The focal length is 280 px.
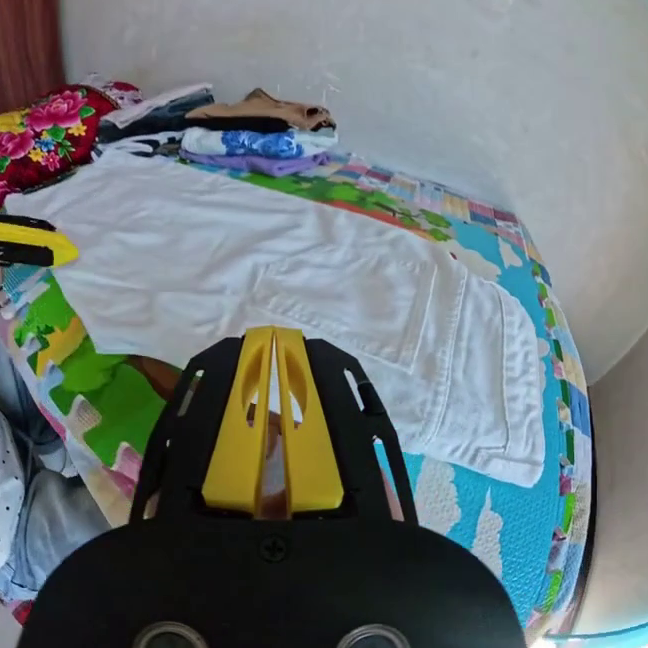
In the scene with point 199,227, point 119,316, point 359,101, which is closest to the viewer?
point 119,316

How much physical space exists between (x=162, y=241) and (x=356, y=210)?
1.586 ft

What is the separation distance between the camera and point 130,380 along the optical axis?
279 millimetres

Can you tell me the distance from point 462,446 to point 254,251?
407 mm

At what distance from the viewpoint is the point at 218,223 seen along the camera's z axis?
503mm

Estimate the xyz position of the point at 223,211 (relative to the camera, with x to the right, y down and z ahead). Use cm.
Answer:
(-20.3, -23.8, 54.0)

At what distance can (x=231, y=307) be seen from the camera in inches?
13.69

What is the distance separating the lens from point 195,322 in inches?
12.96

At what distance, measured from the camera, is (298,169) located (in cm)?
88.6

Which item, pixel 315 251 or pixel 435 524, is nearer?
pixel 435 524

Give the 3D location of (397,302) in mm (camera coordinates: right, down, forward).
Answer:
(105, -31, 400)

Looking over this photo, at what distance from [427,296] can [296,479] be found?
0.403 meters

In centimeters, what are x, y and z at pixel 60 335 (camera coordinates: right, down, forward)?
(-38.6, 1.3, 30.0)

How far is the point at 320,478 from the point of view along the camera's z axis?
0.207 ft

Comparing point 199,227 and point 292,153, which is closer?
point 199,227

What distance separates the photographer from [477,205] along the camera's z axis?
0.988 m

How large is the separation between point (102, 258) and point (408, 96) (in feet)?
3.912

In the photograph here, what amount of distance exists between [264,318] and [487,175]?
1.211 meters

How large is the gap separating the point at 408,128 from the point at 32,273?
1334mm

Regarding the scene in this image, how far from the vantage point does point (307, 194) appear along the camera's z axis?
75.2 centimetres

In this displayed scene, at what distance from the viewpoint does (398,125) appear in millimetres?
1000

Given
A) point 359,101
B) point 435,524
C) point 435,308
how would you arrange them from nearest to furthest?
point 435,524, point 435,308, point 359,101

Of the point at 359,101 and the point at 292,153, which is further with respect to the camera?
the point at 359,101
